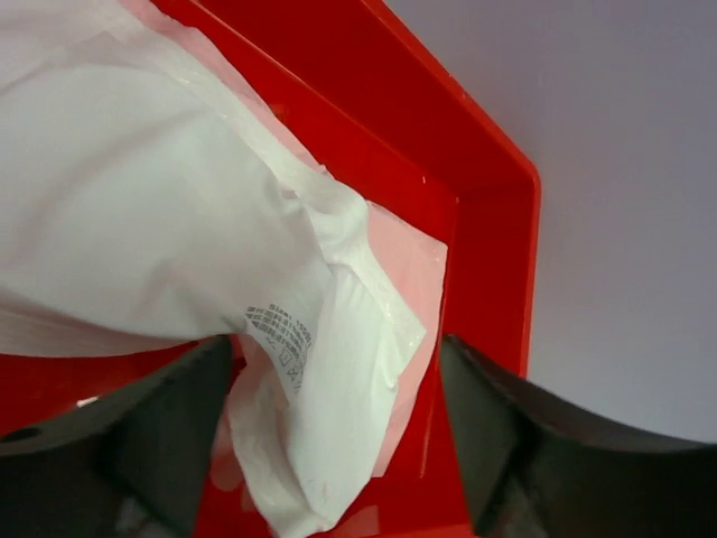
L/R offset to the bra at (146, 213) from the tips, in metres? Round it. left by 0.08
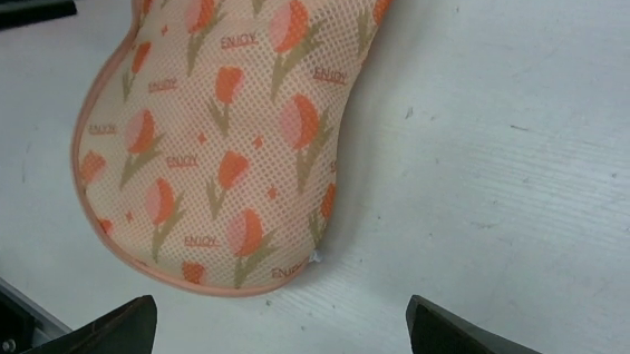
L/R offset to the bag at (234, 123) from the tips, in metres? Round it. left by 0.03
